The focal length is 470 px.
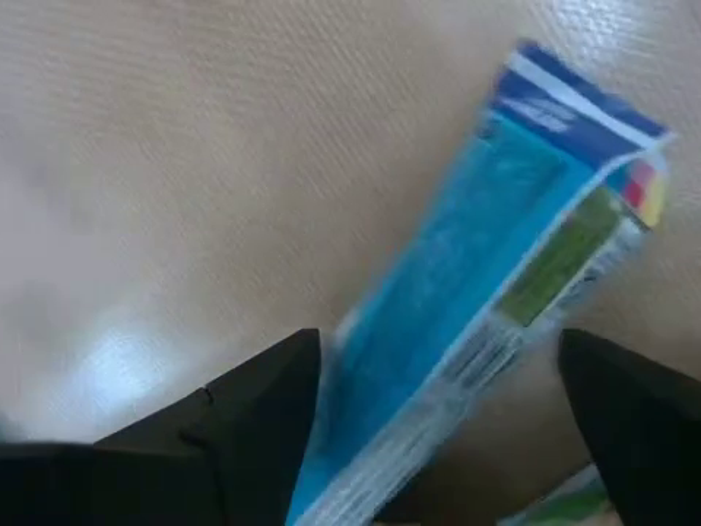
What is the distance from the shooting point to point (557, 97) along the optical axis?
0.278 ft

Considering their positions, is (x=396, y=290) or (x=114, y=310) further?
(x=114, y=310)

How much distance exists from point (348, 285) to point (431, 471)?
0.05m

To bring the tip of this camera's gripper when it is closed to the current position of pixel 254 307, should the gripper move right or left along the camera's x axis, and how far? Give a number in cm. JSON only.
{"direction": "left", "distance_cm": 4.5}

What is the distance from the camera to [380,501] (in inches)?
4.14

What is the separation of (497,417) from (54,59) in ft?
0.45

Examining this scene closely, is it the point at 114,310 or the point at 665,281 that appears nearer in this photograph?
the point at 665,281

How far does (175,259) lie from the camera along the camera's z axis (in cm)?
12.5

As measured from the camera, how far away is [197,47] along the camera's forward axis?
4.35 inches

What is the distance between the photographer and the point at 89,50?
0.384 ft

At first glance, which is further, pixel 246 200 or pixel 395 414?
pixel 246 200

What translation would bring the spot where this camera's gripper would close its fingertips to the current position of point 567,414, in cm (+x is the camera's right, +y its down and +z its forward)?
(3.1, 1.8, 0.3)

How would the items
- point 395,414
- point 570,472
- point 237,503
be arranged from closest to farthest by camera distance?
1. point 237,503
2. point 395,414
3. point 570,472

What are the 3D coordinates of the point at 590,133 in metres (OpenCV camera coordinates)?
(0.042, -0.022, 0.078)

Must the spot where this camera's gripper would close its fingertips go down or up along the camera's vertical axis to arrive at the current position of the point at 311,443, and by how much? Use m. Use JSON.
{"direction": "down", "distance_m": 0.022}

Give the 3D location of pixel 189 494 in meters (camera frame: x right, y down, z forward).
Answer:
(-0.018, 0.026, 0.054)

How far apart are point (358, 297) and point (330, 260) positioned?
1.1 centimetres

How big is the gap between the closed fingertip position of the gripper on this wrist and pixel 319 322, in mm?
31

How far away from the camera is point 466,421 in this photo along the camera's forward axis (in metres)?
0.12

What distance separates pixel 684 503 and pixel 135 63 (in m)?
0.14

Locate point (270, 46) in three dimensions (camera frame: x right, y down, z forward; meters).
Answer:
(-0.017, -0.048, 0.107)

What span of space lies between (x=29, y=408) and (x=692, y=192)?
184 millimetres

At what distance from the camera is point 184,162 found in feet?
0.39

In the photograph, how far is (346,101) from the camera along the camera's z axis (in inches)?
4.15

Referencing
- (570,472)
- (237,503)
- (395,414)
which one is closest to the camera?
(237,503)

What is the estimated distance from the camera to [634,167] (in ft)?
0.25

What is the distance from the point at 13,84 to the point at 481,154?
115 mm
